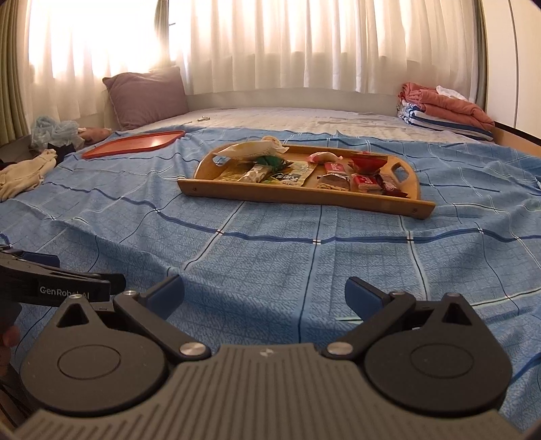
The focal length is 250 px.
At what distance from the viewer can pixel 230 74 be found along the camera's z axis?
5.228 ft

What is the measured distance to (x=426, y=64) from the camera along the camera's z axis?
4.029 feet

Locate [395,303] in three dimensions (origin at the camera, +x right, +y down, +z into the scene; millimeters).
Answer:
(45, 31, 78)

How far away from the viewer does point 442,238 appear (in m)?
0.243

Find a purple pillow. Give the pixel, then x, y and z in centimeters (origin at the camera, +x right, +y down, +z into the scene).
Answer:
(145, 94), at (-76.8, -76.5, 132.9)

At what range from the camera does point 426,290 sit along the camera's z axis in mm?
187

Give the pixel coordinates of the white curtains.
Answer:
[304,44]

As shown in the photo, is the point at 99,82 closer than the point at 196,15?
Yes

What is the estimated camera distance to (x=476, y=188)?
39.2cm

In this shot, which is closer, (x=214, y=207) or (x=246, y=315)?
(x=246, y=315)

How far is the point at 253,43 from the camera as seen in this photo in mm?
1451

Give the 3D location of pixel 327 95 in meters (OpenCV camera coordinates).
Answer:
(0.399, -0.800, 1.523)

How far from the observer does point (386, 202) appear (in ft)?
1.013

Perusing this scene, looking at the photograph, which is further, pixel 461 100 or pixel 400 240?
pixel 461 100

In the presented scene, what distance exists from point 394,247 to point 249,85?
1674mm

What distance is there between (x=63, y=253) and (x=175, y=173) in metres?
0.261

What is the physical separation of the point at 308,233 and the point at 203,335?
6.50 inches

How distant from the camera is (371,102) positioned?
1466 millimetres

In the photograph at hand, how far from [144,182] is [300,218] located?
0.966ft
